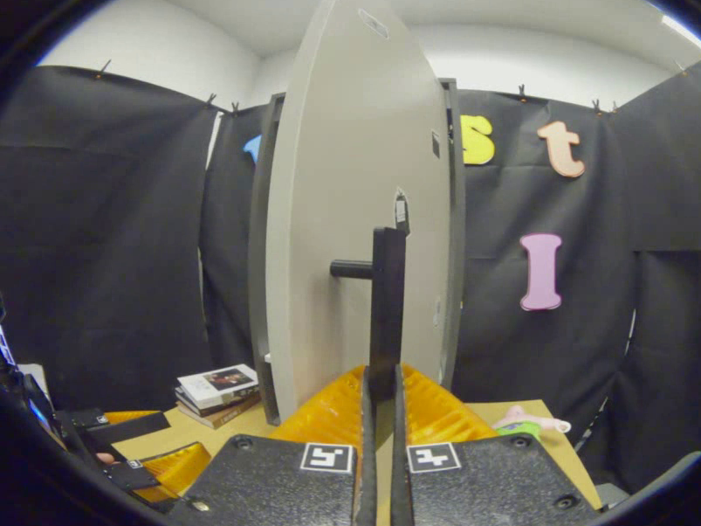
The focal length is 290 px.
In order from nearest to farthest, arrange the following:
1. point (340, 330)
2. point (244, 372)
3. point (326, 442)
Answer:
point (326, 442)
point (340, 330)
point (244, 372)

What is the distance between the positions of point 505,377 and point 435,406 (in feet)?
2.606

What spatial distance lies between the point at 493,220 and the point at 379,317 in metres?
0.682

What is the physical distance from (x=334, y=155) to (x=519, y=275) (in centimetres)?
70.5

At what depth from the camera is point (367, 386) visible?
4.62 inches

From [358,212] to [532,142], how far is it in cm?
79.8

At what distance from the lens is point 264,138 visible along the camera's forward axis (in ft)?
0.953

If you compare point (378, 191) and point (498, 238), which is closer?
point (378, 191)

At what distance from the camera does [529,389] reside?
2.167ft

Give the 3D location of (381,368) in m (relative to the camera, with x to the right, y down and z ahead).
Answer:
(0.014, 0.057, 0.123)

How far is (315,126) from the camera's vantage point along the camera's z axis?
0.116m

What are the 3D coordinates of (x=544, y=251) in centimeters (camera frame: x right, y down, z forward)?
(51.8, -3.5, 62.2)

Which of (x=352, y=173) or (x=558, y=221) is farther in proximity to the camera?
(x=558, y=221)

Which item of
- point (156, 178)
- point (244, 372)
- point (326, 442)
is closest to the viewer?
point (326, 442)

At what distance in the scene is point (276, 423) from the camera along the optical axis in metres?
0.310

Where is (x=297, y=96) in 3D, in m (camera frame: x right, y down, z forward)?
(-0.027, -0.088, 0.108)

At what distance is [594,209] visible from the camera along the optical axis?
0.571m

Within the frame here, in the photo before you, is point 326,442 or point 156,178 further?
point 156,178

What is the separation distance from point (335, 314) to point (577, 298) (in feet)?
2.665

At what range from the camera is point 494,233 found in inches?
26.37

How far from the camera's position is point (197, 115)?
2.559ft

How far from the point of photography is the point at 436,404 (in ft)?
0.307
